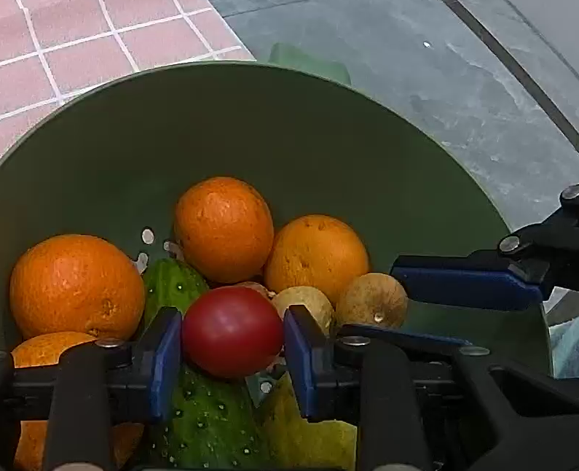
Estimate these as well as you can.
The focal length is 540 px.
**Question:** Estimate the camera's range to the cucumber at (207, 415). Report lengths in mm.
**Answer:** 149mm

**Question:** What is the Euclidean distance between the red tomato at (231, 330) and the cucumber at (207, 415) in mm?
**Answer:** 27mm

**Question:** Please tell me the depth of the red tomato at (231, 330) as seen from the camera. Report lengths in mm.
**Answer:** 146mm

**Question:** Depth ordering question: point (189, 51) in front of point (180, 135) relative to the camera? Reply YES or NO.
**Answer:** NO

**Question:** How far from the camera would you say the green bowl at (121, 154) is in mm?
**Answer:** 187mm

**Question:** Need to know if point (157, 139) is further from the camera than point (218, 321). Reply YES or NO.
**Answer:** YES

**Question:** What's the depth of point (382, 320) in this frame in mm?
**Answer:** 178mm

